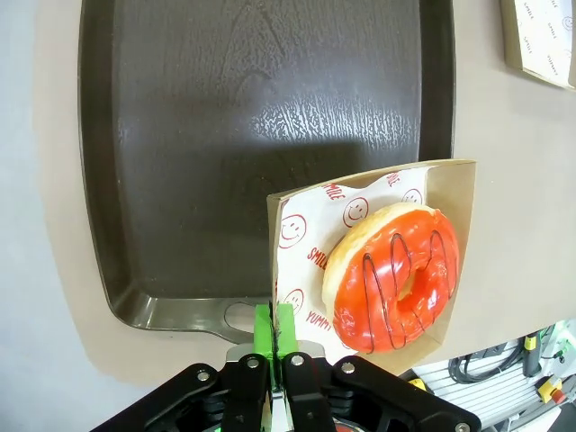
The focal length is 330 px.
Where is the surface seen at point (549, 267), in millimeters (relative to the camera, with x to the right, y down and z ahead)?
(348, 63, 330)

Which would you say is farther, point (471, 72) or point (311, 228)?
point (471, 72)

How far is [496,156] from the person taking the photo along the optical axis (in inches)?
10.70

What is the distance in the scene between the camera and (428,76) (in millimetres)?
235

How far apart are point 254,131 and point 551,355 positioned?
0.88 metres

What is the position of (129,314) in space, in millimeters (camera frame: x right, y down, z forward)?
(-138, 82, 254)

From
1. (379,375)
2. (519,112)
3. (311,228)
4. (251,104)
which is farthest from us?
(519,112)

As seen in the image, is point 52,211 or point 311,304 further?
point 52,211

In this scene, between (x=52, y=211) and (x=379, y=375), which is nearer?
(x=379, y=375)

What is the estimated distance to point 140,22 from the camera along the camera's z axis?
20.2 cm

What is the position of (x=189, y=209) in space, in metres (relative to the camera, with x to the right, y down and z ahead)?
(-0.078, -0.009, 0.252)

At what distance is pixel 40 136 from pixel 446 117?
34.0 centimetres

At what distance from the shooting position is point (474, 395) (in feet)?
1.97

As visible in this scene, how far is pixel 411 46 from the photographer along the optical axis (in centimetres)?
22.9

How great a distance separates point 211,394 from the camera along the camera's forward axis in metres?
0.09

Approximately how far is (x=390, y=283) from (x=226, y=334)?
16.3cm

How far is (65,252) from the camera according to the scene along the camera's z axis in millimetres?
252

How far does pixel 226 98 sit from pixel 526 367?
0.83 metres

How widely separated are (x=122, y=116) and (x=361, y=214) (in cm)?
19.4

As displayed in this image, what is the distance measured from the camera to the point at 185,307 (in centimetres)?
27.3

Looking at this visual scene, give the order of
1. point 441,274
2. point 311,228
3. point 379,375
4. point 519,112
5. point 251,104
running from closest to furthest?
point 379,375, point 311,228, point 441,274, point 251,104, point 519,112

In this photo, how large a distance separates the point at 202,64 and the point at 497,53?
0.27 metres

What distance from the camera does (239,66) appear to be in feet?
0.73
